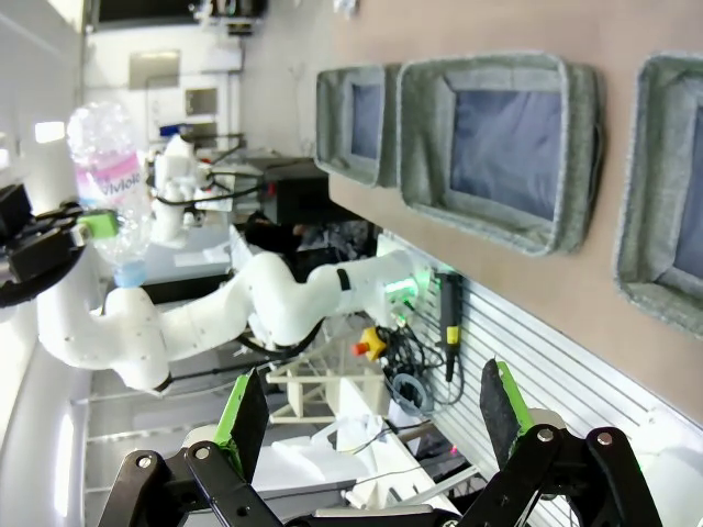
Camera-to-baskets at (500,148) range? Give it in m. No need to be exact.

~0.5 metres

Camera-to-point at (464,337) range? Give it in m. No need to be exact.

~0.9 metres

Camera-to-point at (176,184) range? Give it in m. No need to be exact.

~1.6 metres

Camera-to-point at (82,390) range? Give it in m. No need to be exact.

~3.2 metres

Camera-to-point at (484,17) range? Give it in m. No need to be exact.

~0.5 metres

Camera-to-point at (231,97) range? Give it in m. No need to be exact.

~5.7 metres

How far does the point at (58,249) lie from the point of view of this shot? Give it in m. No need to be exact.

~0.3 metres

